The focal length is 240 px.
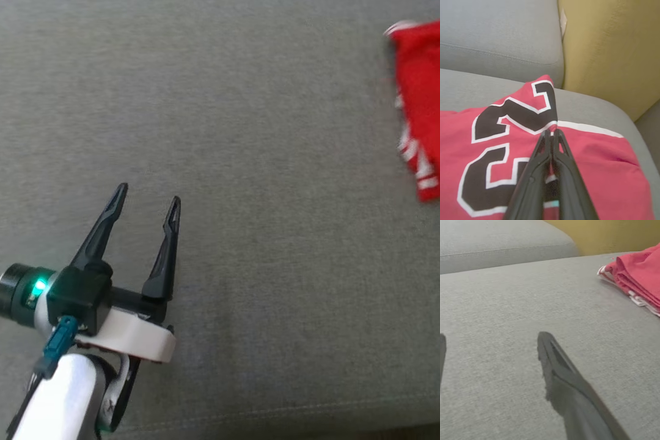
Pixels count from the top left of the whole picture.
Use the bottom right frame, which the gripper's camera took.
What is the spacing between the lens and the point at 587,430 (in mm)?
68

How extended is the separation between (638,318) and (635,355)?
7.0 cm

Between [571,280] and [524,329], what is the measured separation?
0.507ft

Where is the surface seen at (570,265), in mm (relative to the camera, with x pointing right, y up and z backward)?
(35, 114, -433)

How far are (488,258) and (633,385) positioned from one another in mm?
456

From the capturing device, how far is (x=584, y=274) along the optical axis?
397 mm

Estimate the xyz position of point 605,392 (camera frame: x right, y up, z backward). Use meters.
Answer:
(0.042, -0.050, -0.205)

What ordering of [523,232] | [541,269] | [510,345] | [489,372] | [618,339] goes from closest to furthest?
[489,372], [510,345], [618,339], [541,269], [523,232]

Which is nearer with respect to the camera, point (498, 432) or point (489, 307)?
point (498, 432)

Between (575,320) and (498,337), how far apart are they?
92 millimetres

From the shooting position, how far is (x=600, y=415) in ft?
0.230

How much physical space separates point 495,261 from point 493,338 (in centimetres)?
39.3

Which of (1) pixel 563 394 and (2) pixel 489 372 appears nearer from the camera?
(1) pixel 563 394

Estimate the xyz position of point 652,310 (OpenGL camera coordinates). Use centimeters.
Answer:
(12.1, 2.5, -32.2)

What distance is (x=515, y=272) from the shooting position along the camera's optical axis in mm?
374

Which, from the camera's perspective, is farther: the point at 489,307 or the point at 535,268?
the point at 535,268

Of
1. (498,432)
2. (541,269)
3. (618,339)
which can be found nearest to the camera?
(498,432)

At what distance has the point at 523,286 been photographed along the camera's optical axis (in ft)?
1.063

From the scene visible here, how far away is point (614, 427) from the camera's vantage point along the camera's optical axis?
6.9 cm

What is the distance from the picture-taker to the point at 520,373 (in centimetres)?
19.8

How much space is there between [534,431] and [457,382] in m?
0.067

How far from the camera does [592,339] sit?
25.4 cm

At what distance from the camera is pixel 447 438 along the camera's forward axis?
0.143m
